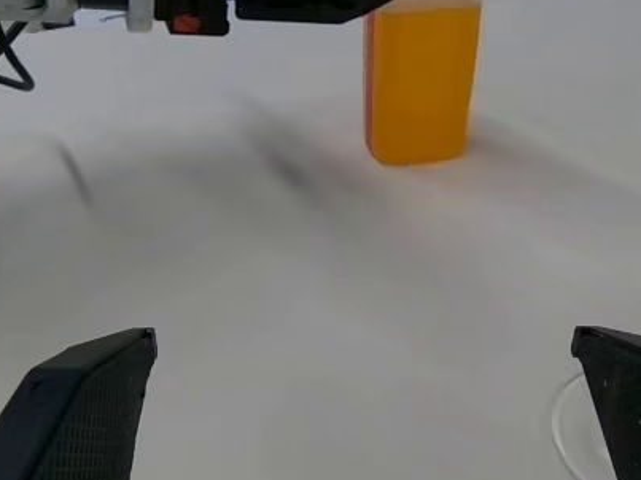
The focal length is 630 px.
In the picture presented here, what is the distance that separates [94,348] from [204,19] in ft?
0.76

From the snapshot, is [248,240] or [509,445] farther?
[248,240]

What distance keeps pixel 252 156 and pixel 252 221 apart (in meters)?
0.07

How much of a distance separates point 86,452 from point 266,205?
27.8cm

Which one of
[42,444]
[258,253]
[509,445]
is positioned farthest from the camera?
[258,253]

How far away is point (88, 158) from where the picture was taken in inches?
15.50

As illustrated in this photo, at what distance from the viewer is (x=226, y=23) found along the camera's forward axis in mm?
290

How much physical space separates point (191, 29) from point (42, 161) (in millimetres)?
162

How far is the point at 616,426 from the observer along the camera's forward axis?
0.09 meters

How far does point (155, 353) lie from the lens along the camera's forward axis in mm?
104

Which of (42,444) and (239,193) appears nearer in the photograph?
(42,444)

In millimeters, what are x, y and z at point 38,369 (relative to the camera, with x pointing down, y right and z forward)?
(16, -34, 75)

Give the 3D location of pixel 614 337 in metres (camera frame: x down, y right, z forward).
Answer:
(0.015, 0.044, 0.094)

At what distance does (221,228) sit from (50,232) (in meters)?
0.09

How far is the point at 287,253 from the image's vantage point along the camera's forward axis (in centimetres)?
30.8

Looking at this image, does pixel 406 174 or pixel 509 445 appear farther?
pixel 406 174

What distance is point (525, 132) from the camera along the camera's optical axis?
402mm

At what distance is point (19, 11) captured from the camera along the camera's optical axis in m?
0.27

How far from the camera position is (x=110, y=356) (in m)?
0.08

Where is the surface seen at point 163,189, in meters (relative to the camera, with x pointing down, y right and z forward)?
(-0.028, -0.090, 0.359)

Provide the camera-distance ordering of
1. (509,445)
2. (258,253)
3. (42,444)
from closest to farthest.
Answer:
(42,444), (509,445), (258,253)

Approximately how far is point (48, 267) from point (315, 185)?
15.0cm

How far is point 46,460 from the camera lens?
0.06m
